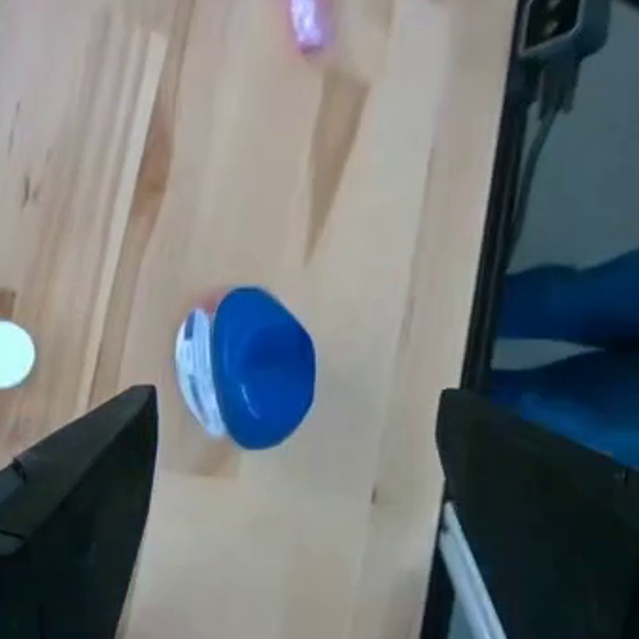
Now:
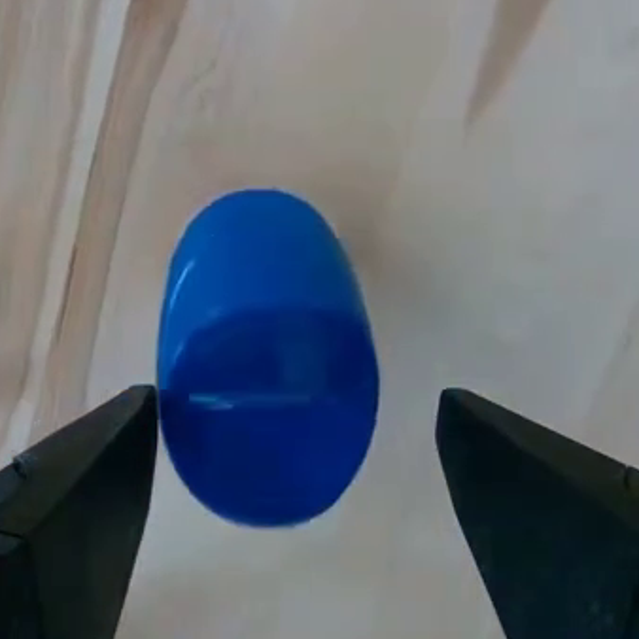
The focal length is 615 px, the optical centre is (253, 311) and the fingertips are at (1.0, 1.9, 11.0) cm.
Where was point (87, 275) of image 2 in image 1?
[108, 364]
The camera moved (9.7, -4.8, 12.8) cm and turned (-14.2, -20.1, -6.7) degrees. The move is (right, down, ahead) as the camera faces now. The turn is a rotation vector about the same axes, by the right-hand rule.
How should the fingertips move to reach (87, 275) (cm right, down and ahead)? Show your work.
Same point in image 1: (108, 364)
Lens distortion: small
Corrected for the turn = (108, 364) rotated by (14.2, 20.1, 6.7) degrees = (331, 205)
Disparity in x = 331 - 87 = 244 px
Pixels from centre = 331 - 253 = 78 px
Depth = (focal length * move right - pixels from centre * move ahead) / disparity = (615 * 9.7 - 78 * 12.8) / 244 = (5965.5 - 998.4) / 244 = 4967.1 / 244 = 20.4 cm
Right of the camera = (x - centre x) * depth / focal length = (87 - 253) * 20.4 / 615 = -5.5 cm
Down from the camera = (y - centre y) * depth / focal length = (275 - 311) * 20.4 / 615 = -1.2 cm
Offset = (right, down, depth) - fingertips = (-5.5, -1.2, 20.4) - (1.0, 1.9, 11.0) = (-6.5, -3.1, 9.4) cm
Is that point where the fingertips would close? no
